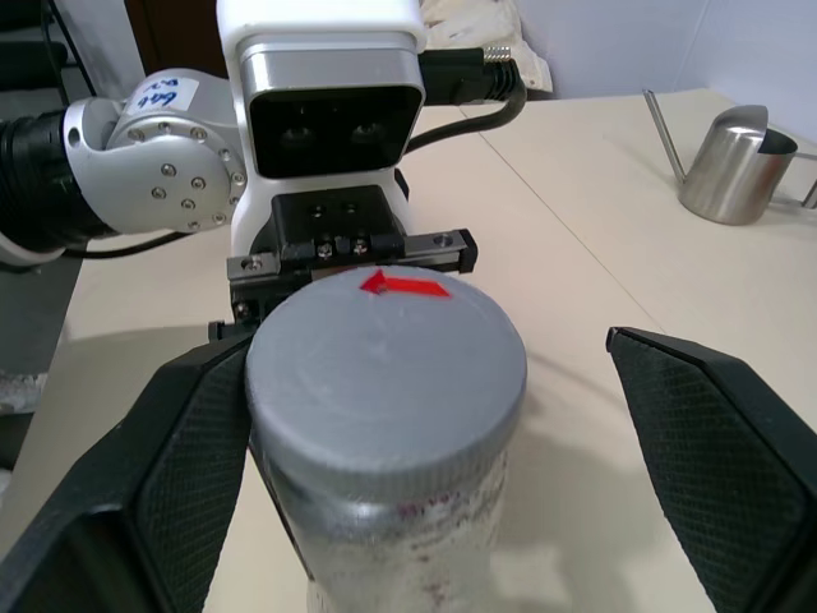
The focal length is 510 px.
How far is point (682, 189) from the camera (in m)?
0.512
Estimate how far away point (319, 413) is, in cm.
7.7
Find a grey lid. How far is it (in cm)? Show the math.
Location: (384, 396)
Edge pixels: (247, 383), (524, 383)
Apparent span = 524 - 247 = 277 px
Actual span: about 4.6 cm
Depth = focal length * actual span / apparent span = 510 * 4.6 / 277 = 8.5 cm
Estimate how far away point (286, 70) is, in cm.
10.6
